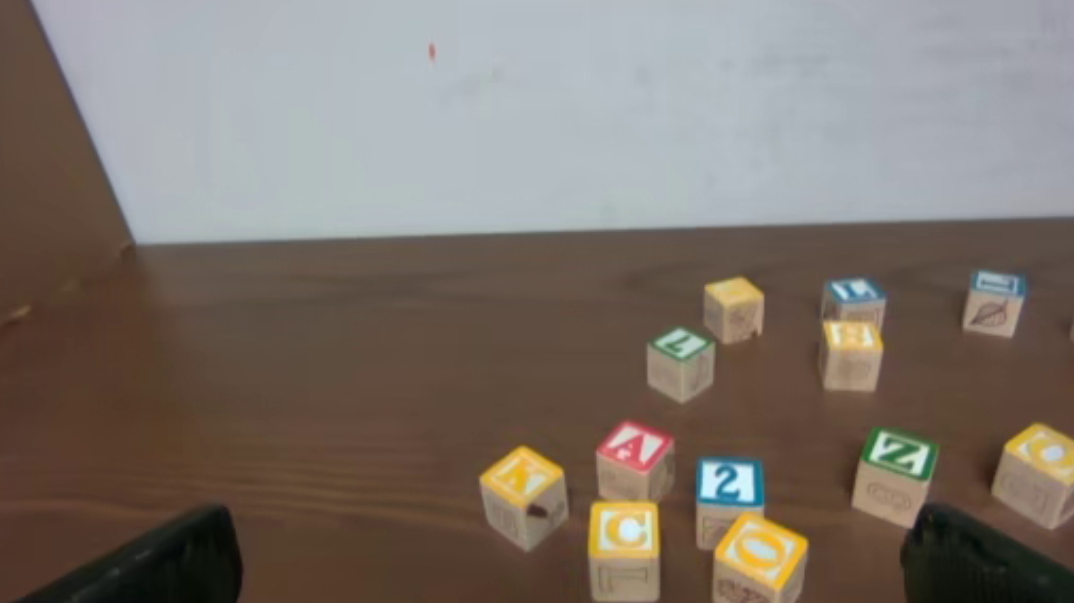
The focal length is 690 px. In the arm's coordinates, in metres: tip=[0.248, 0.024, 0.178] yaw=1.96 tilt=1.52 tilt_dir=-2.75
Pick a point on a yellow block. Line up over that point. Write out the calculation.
Yellow block: pixel (1058, 457)
Going straight down, the gripper lands: below the image
Gap right in the image: about 0.214 m
Gap up in the image: about 0.172 m
Image right, in the arm's axes = (cos(yaw), sin(yaw)) = (cos(1.96), sin(1.96)) = (-0.379, 0.925)
Image up, in the arm's axes = (-sin(yaw), cos(yaw)) = (-0.925, -0.379)
Move = gap right * image right + gap up * image up = 0.214 * (-0.379, 0.925) + 0.172 * (-0.925, -0.379) = (-0.240, 0.133) m
New position = tip + move = (0.248, 0.024) + (-0.240, 0.133) = (0.008, 0.157) m
Distance to move = sqrt((-0.240)^2 + 0.133^2) = 0.274 m
Already lined up (within 0.02 m)? 0.274 >= 0.02, so no
